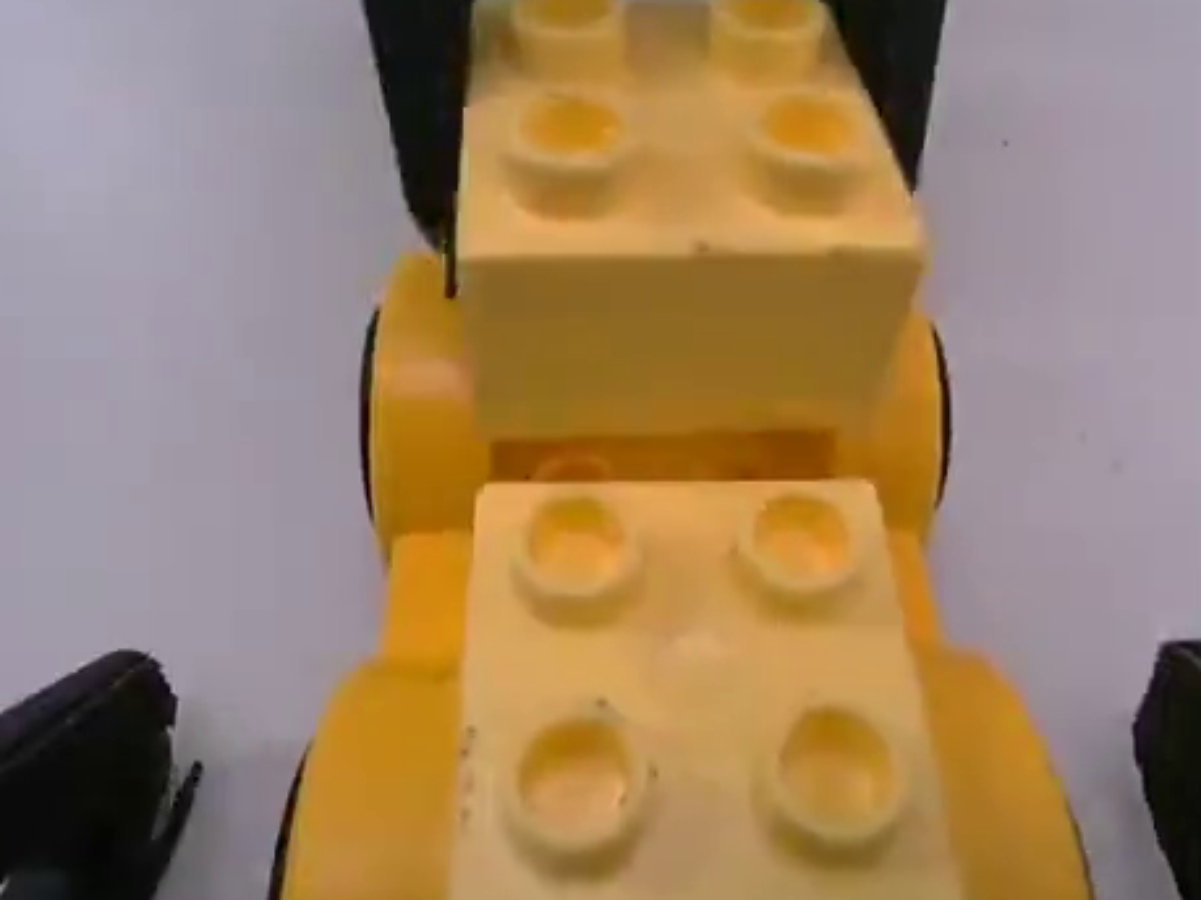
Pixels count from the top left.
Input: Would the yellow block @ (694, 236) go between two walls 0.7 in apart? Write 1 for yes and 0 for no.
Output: 0
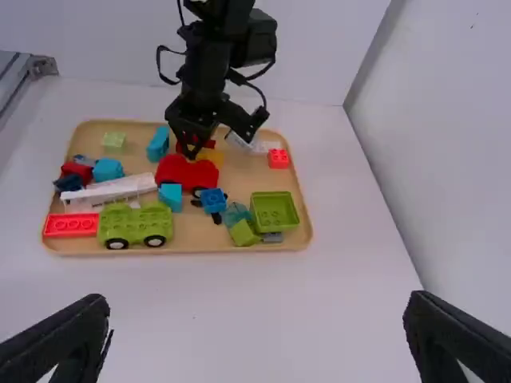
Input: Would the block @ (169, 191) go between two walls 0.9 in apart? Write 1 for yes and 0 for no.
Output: 0
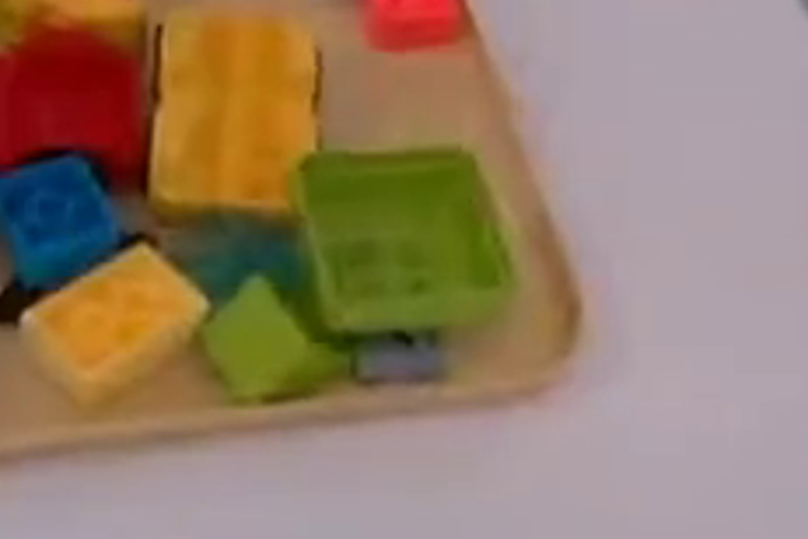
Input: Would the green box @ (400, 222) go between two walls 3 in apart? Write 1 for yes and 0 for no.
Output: 1
